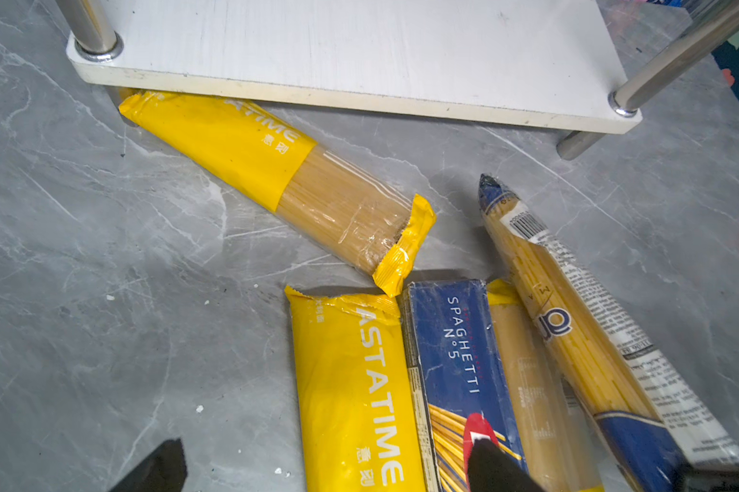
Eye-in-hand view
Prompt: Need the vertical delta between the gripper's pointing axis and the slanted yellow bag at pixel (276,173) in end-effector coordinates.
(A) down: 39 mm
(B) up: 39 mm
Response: B

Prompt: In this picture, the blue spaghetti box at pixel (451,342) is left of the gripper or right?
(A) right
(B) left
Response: A

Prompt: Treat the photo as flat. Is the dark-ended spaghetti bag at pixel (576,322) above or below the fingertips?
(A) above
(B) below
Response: A

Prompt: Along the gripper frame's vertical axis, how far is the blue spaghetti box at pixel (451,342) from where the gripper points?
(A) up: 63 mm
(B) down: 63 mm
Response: B

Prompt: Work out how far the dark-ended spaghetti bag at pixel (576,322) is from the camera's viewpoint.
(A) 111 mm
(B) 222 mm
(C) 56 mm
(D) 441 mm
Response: B

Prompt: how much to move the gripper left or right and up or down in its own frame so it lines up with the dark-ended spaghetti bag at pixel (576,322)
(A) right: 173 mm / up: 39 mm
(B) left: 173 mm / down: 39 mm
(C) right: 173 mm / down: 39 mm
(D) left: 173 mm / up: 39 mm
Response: C

